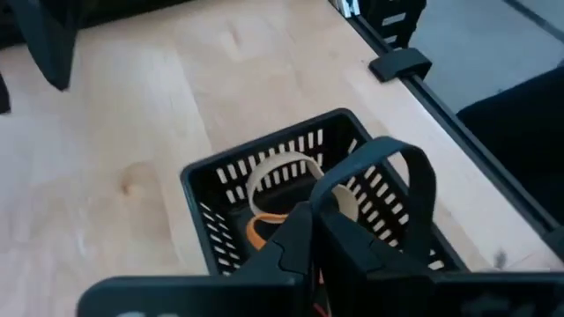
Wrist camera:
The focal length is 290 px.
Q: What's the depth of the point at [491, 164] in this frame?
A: Approx. 0.219 m
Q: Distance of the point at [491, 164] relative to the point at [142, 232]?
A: Approx. 0.266 m
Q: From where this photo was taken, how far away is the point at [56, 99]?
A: Approx. 0.267 m
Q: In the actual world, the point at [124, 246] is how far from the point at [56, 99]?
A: Approx. 0.172 m
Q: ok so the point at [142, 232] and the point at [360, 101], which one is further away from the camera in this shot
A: The point at [360, 101]
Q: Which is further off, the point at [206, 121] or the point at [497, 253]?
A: The point at [206, 121]
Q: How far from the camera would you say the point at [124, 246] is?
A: Approx. 0.196 m
